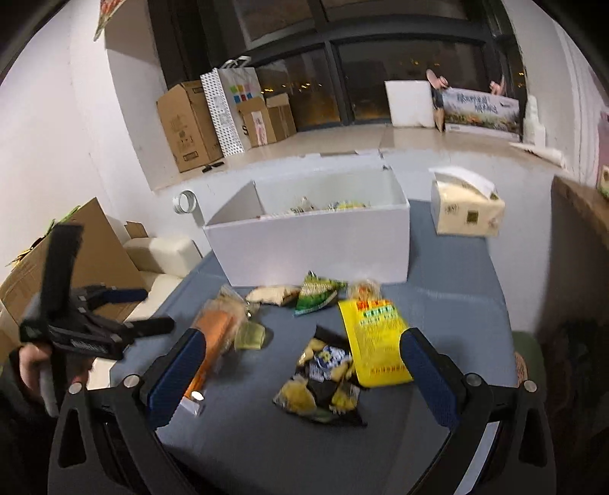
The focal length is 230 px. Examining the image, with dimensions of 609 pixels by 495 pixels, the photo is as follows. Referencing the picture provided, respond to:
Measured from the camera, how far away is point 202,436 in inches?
7.45

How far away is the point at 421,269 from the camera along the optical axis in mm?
315

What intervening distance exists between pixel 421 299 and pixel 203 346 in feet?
0.88

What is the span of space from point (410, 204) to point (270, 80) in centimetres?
92.1

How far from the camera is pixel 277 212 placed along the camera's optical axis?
500 millimetres

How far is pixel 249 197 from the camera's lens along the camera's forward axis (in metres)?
0.46

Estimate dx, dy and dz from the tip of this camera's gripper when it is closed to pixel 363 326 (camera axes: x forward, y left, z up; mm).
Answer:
(112, -67, -31)

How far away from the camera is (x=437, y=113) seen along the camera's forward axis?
0.52 m

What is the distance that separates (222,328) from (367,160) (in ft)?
1.45

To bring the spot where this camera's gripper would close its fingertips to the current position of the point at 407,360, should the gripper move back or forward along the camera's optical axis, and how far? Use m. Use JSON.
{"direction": "back", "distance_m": 0.036}

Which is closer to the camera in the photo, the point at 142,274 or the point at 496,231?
the point at 496,231

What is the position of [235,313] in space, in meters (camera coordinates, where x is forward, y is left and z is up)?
(0.300, 0.087, -0.066)

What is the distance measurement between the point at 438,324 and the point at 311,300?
0.16 m

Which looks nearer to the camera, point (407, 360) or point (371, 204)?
point (407, 360)

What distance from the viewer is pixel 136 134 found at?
685 mm

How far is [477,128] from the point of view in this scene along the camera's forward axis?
49.4 cm

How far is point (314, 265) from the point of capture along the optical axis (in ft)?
1.03

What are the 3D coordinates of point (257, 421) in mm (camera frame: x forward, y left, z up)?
(200, 44, -164)

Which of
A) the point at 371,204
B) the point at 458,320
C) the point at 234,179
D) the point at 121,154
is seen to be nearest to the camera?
the point at 458,320

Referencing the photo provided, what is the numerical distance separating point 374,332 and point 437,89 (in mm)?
777

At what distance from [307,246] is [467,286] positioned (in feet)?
0.77

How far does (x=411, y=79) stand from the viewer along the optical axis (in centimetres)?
64.9

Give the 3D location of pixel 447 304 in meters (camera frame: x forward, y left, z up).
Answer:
(0.256, -0.190, -0.053)

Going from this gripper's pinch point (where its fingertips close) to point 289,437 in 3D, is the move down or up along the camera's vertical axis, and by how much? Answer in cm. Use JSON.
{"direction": "down", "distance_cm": 13.2}

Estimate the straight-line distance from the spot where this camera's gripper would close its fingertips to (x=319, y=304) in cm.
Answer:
16.2

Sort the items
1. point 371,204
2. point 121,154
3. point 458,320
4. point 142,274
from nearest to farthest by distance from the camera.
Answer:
1. point 458,320
2. point 371,204
3. point 121,154
4. point 142,274

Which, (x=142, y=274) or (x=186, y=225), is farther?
(x=142, y=274)
